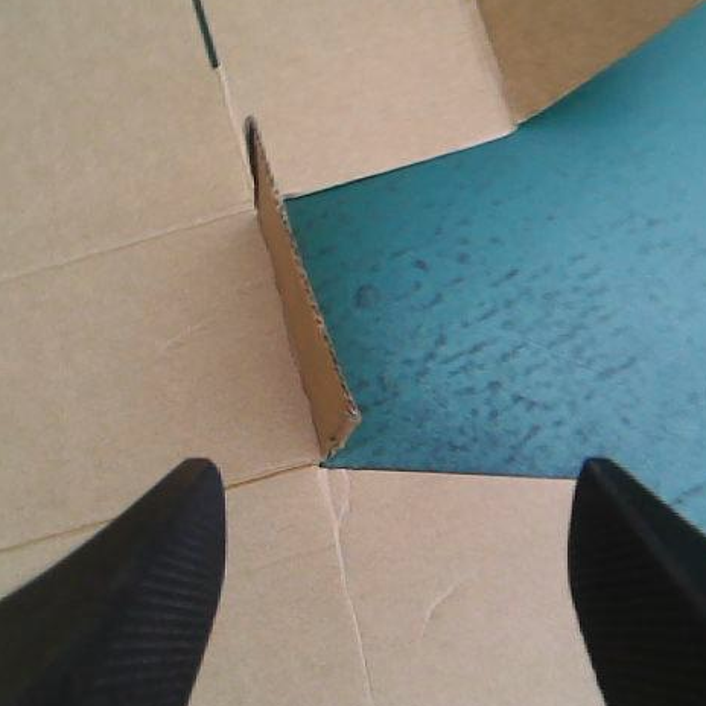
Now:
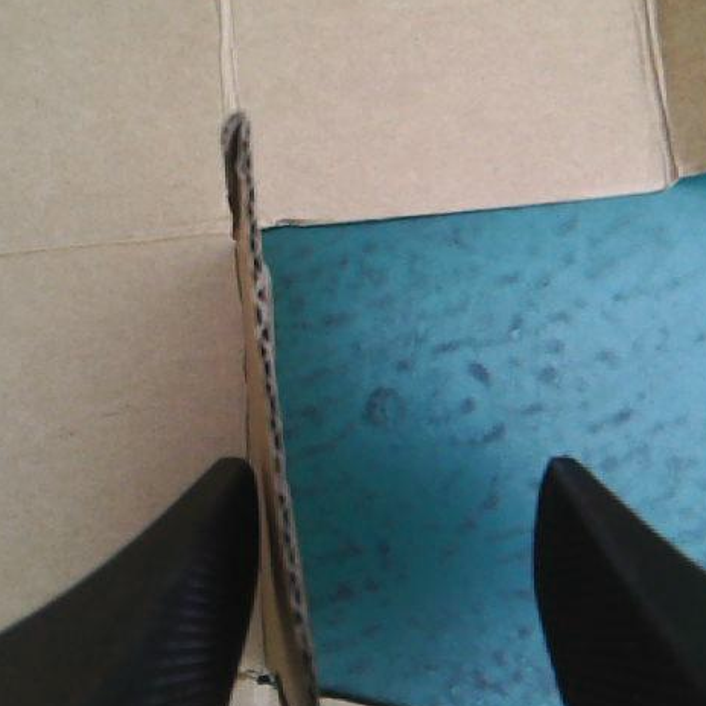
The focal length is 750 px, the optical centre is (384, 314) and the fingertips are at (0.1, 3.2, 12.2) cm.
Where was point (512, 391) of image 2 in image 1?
[442, 272]
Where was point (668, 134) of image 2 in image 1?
[505, 100]
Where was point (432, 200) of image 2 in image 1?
[371, 166]
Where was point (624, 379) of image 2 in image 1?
[508, 251]
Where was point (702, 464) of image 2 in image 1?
[564, 293]
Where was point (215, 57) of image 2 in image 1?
[222, 107]
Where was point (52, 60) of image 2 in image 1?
[125, 128]
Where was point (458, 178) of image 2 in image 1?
[385, 151]
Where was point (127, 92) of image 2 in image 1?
[173, 138]
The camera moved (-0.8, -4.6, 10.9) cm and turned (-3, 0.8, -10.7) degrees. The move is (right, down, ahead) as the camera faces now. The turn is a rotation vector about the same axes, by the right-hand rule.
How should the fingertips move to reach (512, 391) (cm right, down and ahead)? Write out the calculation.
In image 1: (442, 272)
Lens distortion: small
Without the rotation = (442, 272) rotated by (3, -0.8, 10.7) degrees = (442, 243)
Disparity in y = 243 − 391 = -148 px
Pixels from centre = 243 − 314 = -71 px
Depth = (focal length × move down − pixels from centre × move ahead) / disparity = (750 × (-4.6) − (-71) × 10.9) / (-148) = (-3450 − (-773.9)) / (-148) = -2676.1 / (-148) = 18.1 cm
Right of the camera = (x − centre x) × depth / focal length = (512 − 384) × 18.1 / 750 = 3.1 cm
Down from the camera = (y − centre y) × depth / focal length = (391 − 314) × 18.1 / 750 = 1.9 cm
From the fingertips = (right, down, depth) − fingertips = (3.1, 1.9, 18.1) − (0.1, 3.2, 12.2) = (3.0, -1.3, 5.9) cm
Between the fingers? no
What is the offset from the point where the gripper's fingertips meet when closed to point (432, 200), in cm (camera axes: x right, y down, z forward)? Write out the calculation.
In image 1: (371, 166)
Lens distortion: small
Without the rotation = (371, 166) rotated by (3, -0.8, 10.7) degrees = (392, 124)
Disparity in y = 124 − 200 = -76 px
Pixels from centre = 124 − 314 = -190 px
Depth = (focal length × move down − pixels from centre × move ahead) / disparity = (750 × (-4.6) − (-190) × 10.9) / (-76) = (-3450 − (-2071)) / (-76) = -1379 / (-76) = 18.1 cm
Right of the camera = (x − centre x) × depth / focal length = (432 − 384) × 18.1 / 750 = 1.2 cm
Down from the camera = (y − centre y) × depth / focal length = (200 − 314) × 18.1 / 750 = -2.8 cm
From the fingertips = (right, down, depth) − fingertips = (1.2, -2.8, 18.1) − (0.1, 3.2, 12.2) = (1.1, -6.0, 5.9) cm
Between the fingers? no
